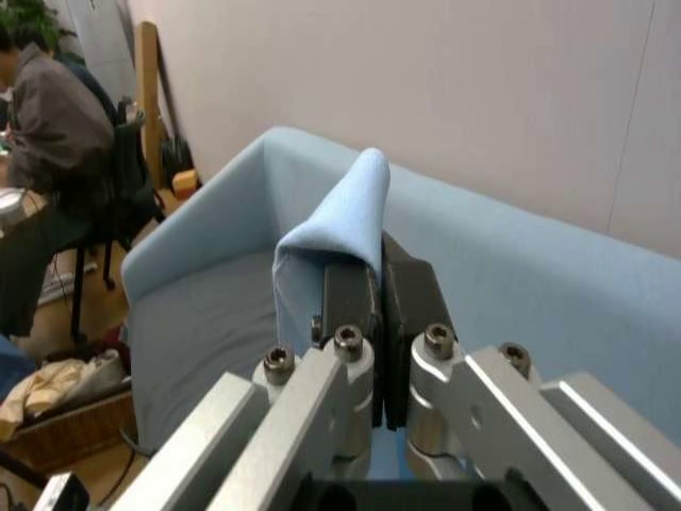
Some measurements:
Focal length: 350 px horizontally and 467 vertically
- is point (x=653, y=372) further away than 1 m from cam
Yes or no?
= No
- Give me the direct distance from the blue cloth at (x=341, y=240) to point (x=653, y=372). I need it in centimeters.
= 51.9
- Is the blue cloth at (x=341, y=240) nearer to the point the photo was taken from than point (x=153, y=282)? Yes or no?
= Yes
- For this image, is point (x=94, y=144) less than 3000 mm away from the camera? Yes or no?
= Yes
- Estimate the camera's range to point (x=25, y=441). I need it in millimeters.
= 1152
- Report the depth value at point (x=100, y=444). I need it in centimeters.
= 126.0
